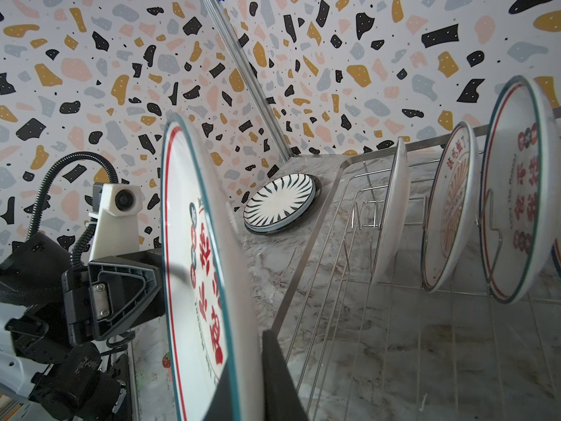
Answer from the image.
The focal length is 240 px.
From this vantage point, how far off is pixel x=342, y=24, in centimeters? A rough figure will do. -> 52 cm from the camera.
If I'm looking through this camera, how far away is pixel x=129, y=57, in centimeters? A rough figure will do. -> Roughly 60 cm from the viewpoint.
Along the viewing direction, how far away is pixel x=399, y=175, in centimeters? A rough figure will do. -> Approximately 27 cm.
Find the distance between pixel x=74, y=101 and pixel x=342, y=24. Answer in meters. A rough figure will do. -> That's roughly 0.67 m.
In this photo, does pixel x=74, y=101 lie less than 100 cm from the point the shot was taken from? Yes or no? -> yes
